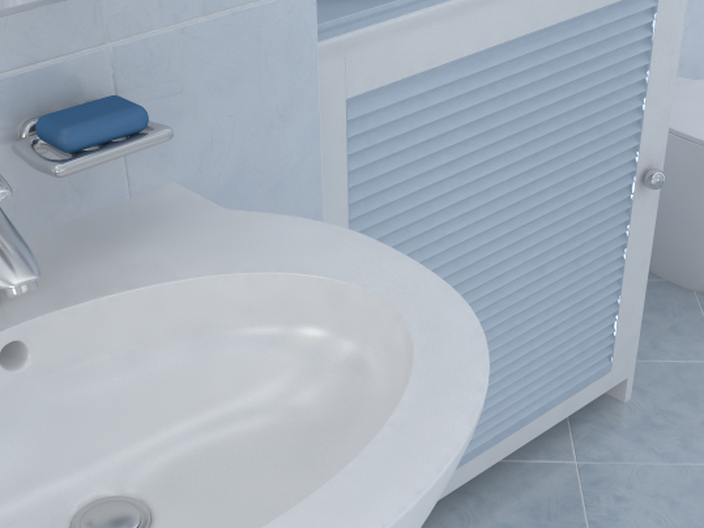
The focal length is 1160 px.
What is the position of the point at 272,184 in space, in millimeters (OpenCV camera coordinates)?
(-87, -86, 1276)

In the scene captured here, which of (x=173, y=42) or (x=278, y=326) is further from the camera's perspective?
(x=173, y=42)

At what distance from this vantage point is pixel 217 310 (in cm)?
104

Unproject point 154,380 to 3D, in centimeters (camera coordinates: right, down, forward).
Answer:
(-18, 10, 103)

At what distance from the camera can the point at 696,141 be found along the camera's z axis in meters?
2.41

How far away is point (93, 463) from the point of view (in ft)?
3.23

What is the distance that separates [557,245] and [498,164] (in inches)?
9.6

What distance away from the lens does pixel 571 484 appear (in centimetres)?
204

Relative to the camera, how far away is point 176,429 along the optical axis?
1018 millimetres

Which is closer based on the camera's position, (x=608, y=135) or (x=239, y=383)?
(x=239, y=383)

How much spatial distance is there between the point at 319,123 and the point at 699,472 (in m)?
1.14

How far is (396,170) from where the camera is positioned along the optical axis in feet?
5.14

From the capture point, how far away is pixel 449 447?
797mm

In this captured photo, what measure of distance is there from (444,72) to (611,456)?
887mm

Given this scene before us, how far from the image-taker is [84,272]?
1023 millimetres

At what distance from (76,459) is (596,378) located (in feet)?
4.42

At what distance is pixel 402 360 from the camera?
97cm

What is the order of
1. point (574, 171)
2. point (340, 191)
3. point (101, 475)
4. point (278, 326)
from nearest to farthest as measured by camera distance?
point (101, 475) < point (278, 326) < point (340, 191) < point (574, 171)

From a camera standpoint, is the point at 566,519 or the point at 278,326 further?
the point at 566,519

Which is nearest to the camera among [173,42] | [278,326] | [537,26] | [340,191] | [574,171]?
[278,326]

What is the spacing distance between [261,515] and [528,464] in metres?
1.24

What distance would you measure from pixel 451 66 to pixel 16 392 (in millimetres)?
817

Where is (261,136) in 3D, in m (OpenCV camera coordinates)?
(-0.10, -0.13, 1.24)
